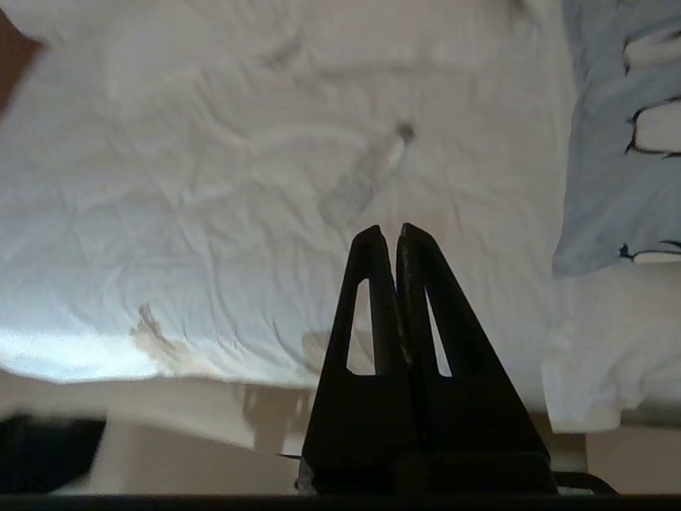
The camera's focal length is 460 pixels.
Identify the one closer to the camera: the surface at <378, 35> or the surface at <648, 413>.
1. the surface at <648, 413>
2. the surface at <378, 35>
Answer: 1
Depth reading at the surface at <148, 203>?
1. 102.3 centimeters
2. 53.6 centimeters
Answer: 1
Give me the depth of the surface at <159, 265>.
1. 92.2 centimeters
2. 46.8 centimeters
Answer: 1
